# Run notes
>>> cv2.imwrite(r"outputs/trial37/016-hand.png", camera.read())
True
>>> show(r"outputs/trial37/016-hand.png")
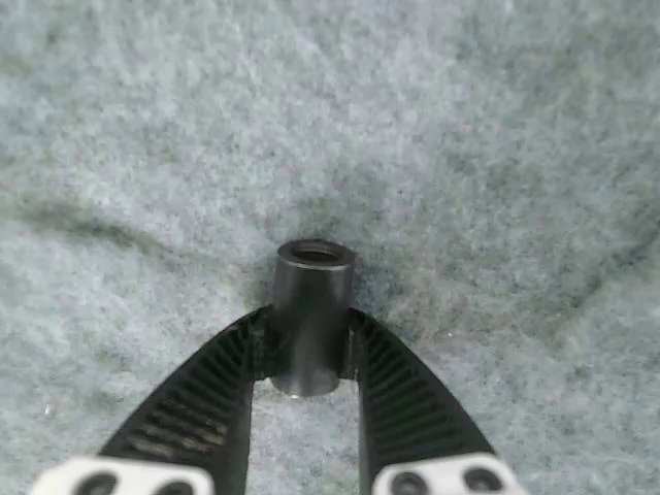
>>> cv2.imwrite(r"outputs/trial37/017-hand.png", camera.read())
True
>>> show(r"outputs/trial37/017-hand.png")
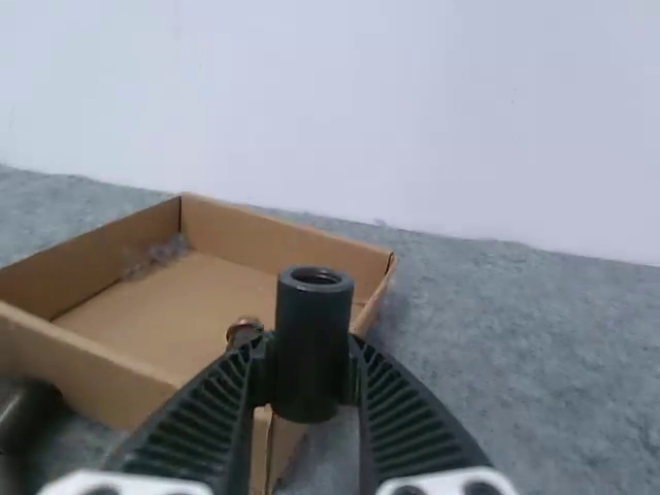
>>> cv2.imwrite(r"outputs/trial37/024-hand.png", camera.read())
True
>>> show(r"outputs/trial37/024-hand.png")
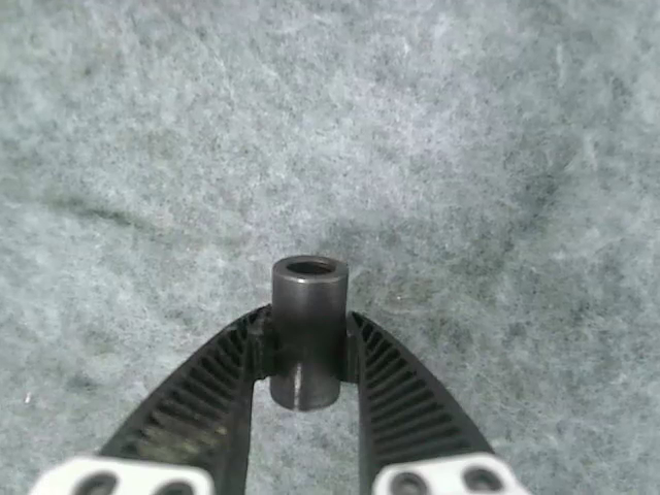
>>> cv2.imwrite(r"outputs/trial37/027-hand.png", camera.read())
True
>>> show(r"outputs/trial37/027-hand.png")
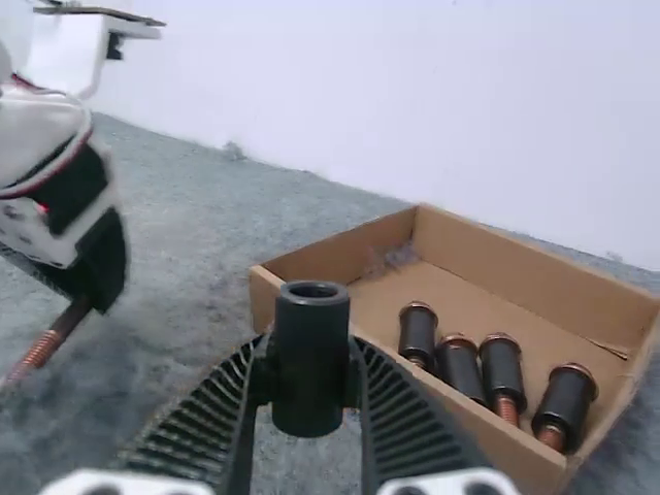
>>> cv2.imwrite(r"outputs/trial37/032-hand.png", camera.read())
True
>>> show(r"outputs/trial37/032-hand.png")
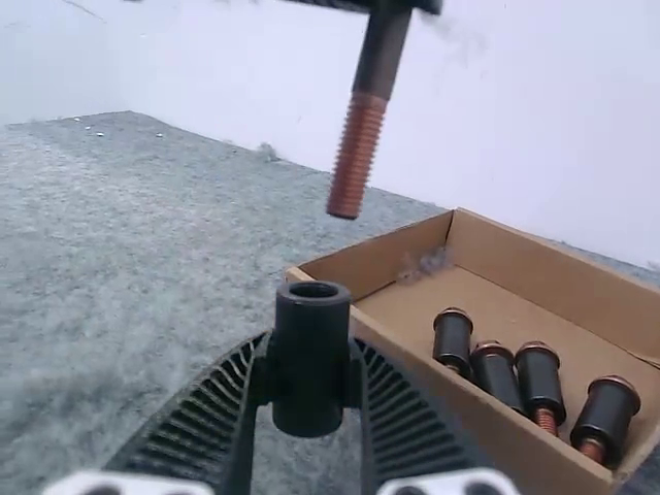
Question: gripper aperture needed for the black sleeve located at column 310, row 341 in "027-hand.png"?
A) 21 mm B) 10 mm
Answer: A) 21 mm

